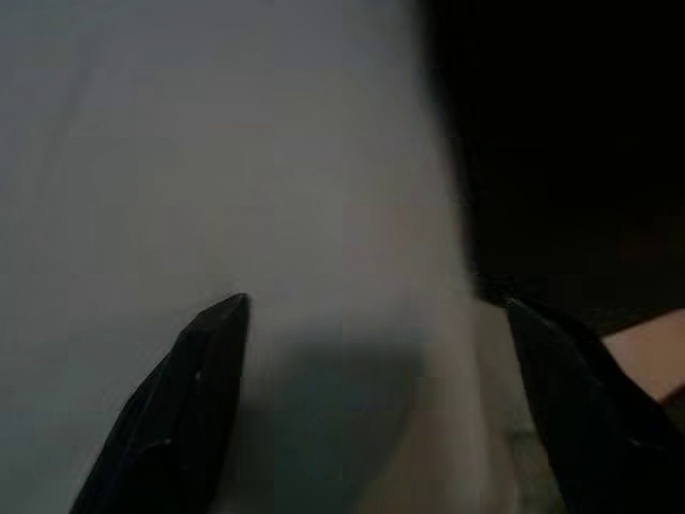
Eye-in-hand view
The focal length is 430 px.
### Say how far pixel (273, 484) is from pixel (27, 174). Use centimetres. Just the number.
9.8

### how far away is pixel (523, 322) from the camera in this shot
Use centimetres. Just the number.
9.7

### How far back from the lens is pixel (273, 484), in centimetres? Just the number.
9.2

### Camera distance of pixel (112, 361), in centimetres? Just the number.
9.8

### Tell me if pixel (119, 312) is beyond 5 centimetres from the camera. Reply YES or NO.
YES

